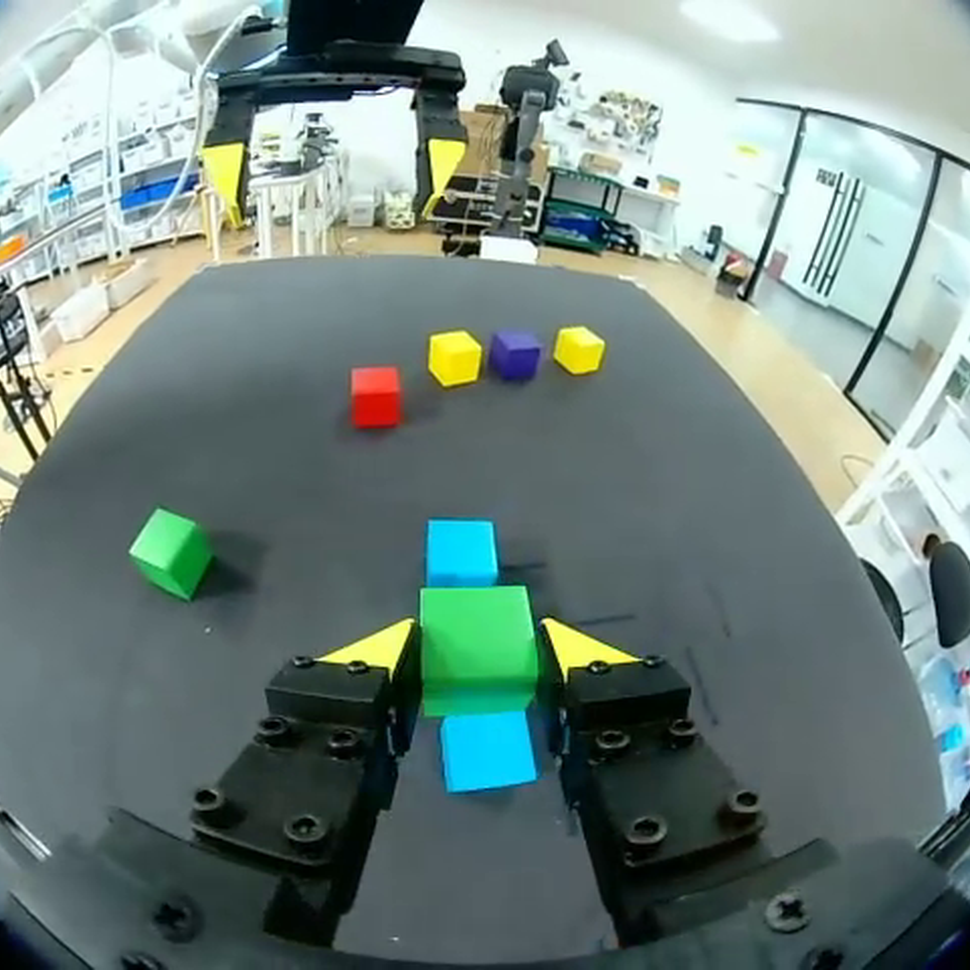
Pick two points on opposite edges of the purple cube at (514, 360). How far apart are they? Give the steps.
Real size ≈ 4.2 cm
Opposite edges: (512, 381), (517, 331)
Apparent size = √((517 - 512)² + (381 - 331)²) = 50 px
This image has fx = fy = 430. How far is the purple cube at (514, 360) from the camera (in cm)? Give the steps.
Distance from the camera = focal length · real size / apparent size = 430 · 4.2 / 50 = 36.1 cm
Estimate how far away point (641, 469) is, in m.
0.290
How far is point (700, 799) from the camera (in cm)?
4.2
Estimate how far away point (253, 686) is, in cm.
15.0
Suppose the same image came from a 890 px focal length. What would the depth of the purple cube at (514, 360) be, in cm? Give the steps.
Distance from the camera = focal length · real size / apparent size = 890 · 4.2 / 50 = 74.8 cm
